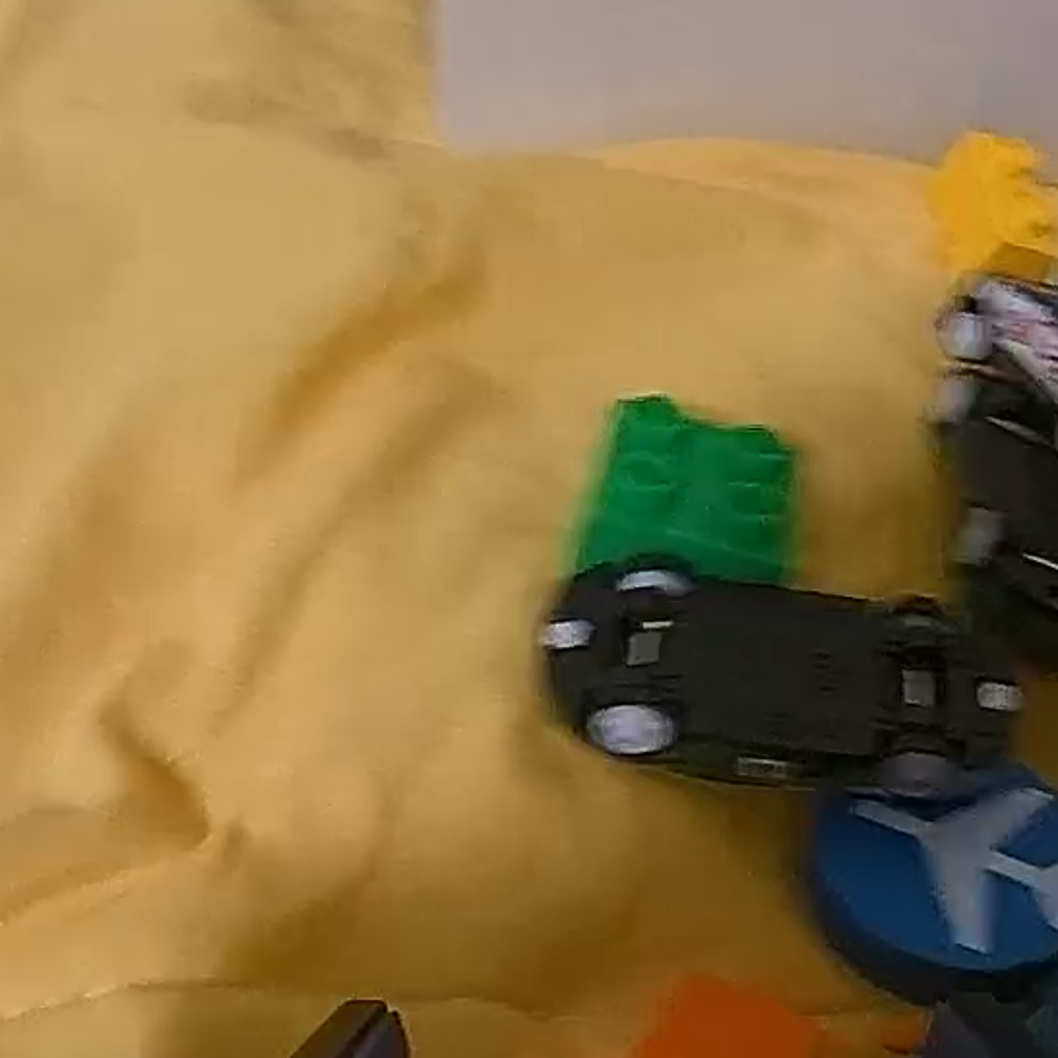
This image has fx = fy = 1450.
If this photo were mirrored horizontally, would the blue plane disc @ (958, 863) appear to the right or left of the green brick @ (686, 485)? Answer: left
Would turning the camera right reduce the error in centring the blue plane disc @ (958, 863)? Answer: yes
